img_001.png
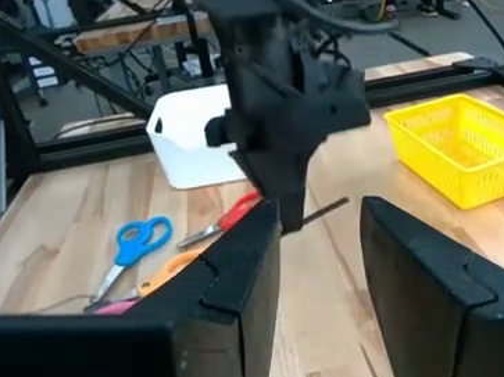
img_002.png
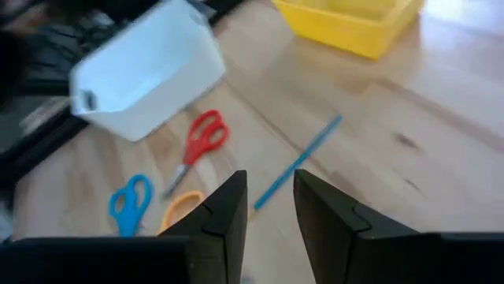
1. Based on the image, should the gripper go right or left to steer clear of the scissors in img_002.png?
Right.
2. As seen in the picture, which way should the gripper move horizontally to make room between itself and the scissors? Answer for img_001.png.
Right.
